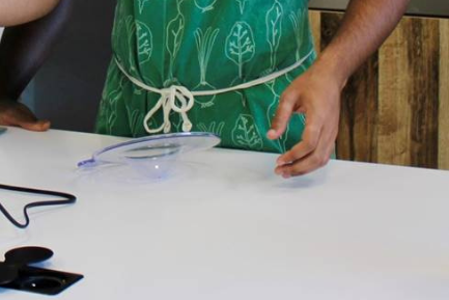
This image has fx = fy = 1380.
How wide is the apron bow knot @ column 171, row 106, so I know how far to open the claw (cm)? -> 7.6 cm
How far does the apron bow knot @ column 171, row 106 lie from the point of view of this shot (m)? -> 2.034 m
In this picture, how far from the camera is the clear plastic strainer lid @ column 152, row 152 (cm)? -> 180.2 cm
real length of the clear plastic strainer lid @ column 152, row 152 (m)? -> 0.189 m
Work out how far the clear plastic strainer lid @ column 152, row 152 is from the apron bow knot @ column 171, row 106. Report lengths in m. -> 0.241 m
